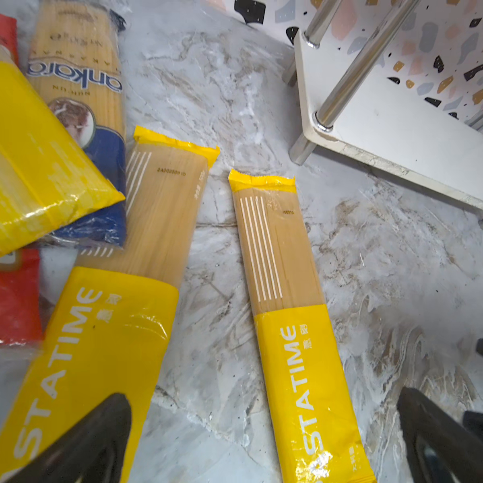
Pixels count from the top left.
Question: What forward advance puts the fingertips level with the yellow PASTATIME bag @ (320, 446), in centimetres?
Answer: 7.3 cm.

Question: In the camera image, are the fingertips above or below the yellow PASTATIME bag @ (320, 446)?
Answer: Above.

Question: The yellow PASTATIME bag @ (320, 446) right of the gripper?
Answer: Yes.

